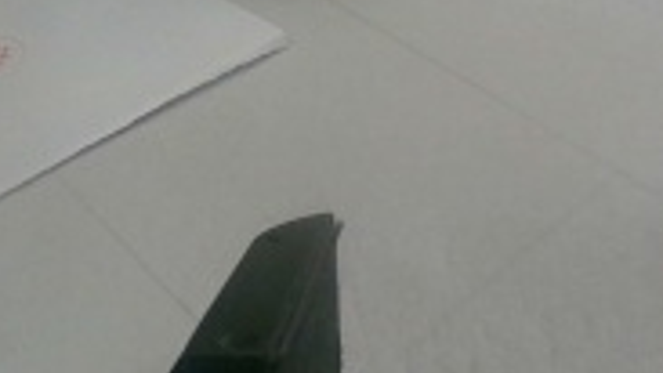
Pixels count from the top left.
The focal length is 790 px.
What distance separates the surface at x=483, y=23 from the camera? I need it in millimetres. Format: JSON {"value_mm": 220}
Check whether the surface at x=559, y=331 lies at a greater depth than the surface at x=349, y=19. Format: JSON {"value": false}
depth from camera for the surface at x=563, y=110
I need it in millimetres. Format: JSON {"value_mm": 190}
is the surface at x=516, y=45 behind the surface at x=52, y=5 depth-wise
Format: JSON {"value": false}
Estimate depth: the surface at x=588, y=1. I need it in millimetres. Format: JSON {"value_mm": 223}
